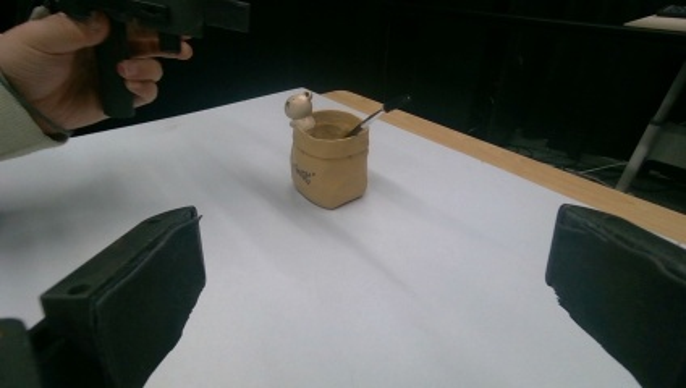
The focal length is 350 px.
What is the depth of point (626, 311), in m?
0.064
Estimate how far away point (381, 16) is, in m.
1.411
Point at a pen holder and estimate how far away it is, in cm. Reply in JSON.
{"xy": [327, 154], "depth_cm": 32.0}
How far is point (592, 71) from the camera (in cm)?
168.3
